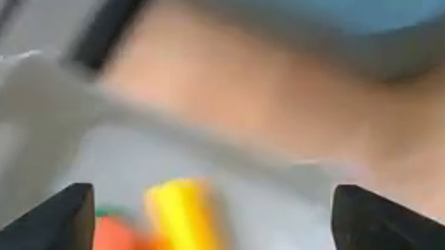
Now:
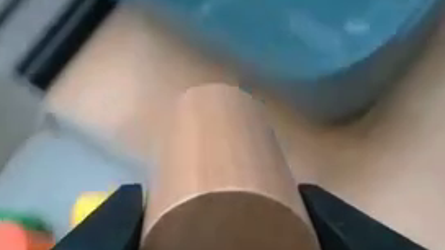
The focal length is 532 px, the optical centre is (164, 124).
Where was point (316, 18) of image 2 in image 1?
out of view
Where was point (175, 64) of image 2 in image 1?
[229, 38]
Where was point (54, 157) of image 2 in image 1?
[118, 146]
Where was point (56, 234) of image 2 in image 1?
[134, 221]
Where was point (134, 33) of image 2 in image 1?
[180, 9]
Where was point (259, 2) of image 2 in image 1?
out of view
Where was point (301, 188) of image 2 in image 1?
on the gripper
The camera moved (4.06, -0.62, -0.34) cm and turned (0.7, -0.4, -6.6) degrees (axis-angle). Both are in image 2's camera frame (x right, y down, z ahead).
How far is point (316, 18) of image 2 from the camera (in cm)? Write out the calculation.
Match in image 1: out of view, so can't triangulate
Depth: about 30.4 cm
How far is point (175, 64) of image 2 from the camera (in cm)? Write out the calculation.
Match in image 1: (229, 38)
Lens distortion: small
Without the rotation = (229, 38) rotated by (-0.7, 0.4, 6.6) degrees = (242, 53)
Disparity in x = 242 - 175 = 67 px
Pixels from centre = 242 - 164 = 78 px
Depth = (focal length * move right - pixels from centre * move ahead) / disparity = (532 * 4.06 - 78 * (-0.34)) / 67 = (2159.92 - (-26.52)) / 67 = 2186.44 / 67 = 32.6 cm
